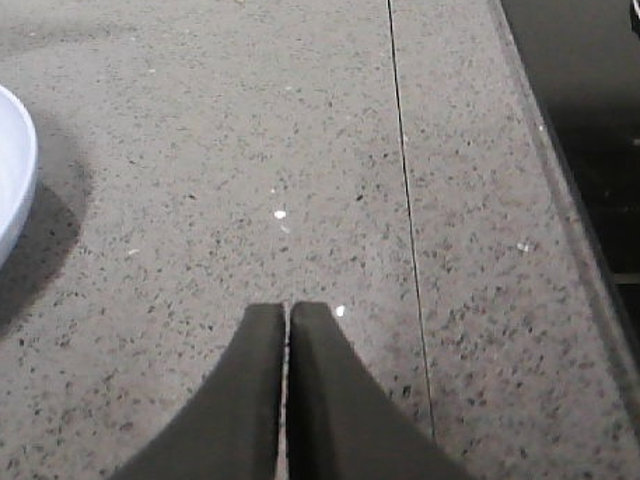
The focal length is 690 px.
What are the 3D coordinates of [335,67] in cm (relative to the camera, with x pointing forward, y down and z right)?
(35.0, -8.9, 0.8)

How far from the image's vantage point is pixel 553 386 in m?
0.21

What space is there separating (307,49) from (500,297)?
0.19 metres

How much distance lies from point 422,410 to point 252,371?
0.13 metres

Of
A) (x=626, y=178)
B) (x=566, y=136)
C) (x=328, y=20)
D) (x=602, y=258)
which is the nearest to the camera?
(x=602, y=258)

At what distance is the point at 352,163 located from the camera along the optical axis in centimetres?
29.4

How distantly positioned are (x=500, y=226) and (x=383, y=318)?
6.1 cm

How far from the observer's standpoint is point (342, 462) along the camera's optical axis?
74mm

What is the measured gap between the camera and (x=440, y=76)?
33.6 centimetres

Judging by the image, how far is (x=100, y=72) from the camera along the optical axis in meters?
0.37

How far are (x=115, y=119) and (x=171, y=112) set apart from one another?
28mm

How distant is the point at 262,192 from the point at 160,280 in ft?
0.19

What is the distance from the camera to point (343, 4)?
1.314 feet

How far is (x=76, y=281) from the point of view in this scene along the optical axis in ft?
0.85

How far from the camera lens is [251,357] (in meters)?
0.10

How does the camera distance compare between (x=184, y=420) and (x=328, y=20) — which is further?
(x=328, y=20)

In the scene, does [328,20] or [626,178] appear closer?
[626,178]

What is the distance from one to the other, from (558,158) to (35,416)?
0.704ft

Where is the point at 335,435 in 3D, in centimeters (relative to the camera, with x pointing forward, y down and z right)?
(7.9, 2.2, 0.2)

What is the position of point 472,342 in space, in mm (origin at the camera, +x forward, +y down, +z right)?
(226, 32, 48)

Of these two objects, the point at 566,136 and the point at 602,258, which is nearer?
the point at 602,258

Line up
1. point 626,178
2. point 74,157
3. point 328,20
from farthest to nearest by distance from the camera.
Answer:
point 328,20, point 74,157, point 626,178

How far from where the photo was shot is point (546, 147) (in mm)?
290
